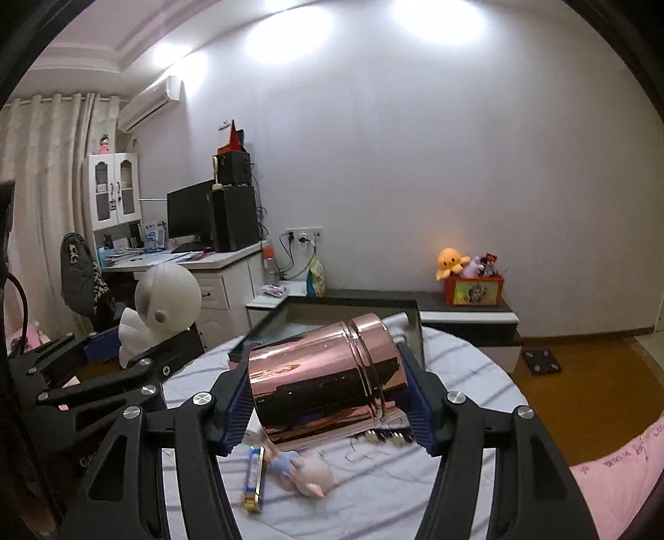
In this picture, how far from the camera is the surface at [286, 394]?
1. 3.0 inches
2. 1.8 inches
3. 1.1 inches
1.
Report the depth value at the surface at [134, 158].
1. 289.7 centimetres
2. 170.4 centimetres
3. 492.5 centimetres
2.
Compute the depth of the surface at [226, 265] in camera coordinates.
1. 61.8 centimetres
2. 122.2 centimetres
2.
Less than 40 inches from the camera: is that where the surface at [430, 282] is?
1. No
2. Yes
1.
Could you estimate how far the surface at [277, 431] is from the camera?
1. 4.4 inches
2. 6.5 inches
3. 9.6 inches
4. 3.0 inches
4.
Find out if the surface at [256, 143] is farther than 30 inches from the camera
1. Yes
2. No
1.
